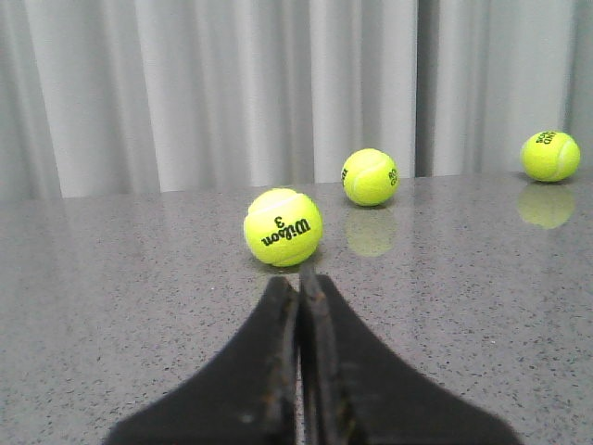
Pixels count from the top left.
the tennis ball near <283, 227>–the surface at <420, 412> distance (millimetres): 308
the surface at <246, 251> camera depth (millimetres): 439
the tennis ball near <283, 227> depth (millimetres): 368
